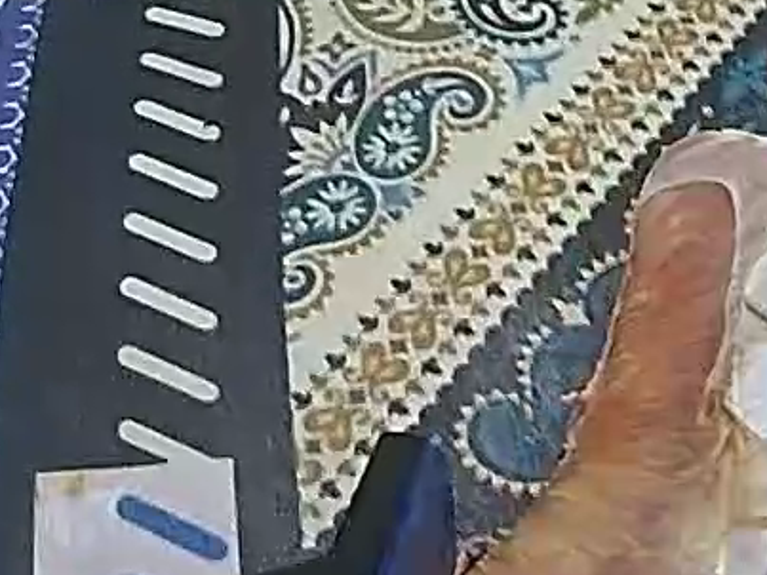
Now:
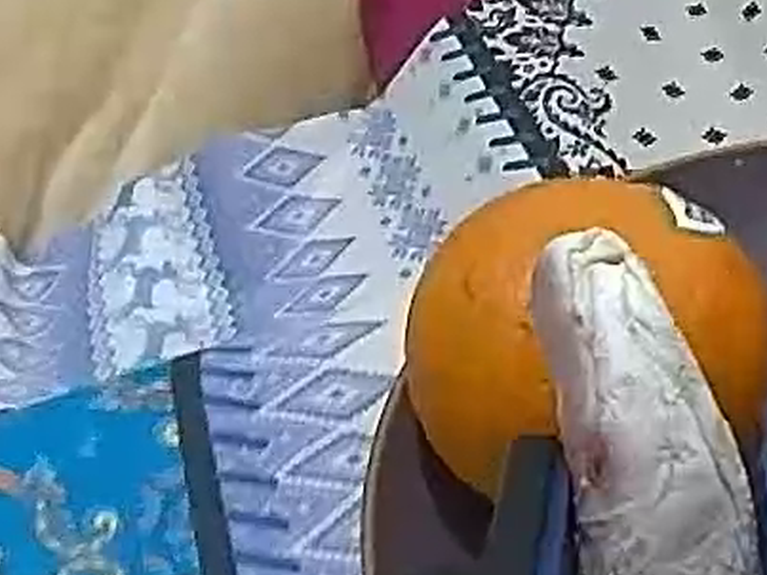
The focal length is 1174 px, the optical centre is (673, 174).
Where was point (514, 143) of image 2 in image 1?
out of view
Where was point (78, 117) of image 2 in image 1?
out of view
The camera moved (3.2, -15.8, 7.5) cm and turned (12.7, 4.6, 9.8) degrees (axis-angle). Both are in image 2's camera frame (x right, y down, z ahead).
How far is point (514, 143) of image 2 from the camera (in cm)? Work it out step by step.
In image 1: out of view, so can't triangulate
Estimated depth ≈ 35.6 cm
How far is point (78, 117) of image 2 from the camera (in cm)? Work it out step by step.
In image 1: out of view, so can't triangulate
Estimated depth ≈ 39.0 cm
